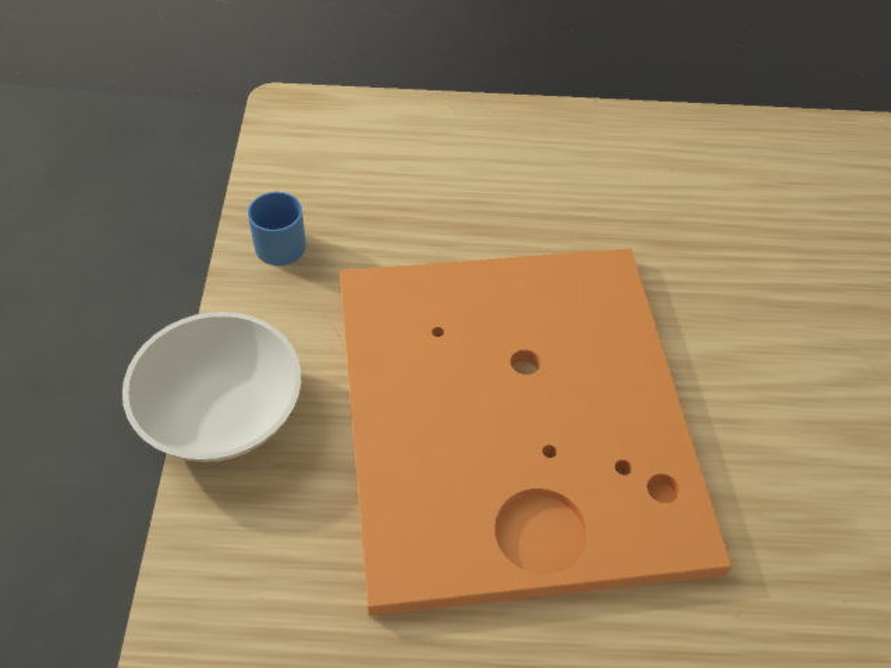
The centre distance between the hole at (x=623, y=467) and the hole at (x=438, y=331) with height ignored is 13 centimeters.
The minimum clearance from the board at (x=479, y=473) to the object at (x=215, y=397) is 3 centimeters.
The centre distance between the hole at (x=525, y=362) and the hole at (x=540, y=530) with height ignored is 10 centimeters.
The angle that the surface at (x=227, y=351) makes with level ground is 45°.
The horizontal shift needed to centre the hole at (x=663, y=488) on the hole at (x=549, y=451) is 6 centimeters.
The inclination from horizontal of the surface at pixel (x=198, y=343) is 55°.
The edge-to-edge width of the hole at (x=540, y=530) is 5 centimeters.
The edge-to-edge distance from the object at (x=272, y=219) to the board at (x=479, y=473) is 3 centimeters.
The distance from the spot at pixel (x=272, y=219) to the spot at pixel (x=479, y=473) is 21 centimeters.
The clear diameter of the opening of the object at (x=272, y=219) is 3 centimeters.
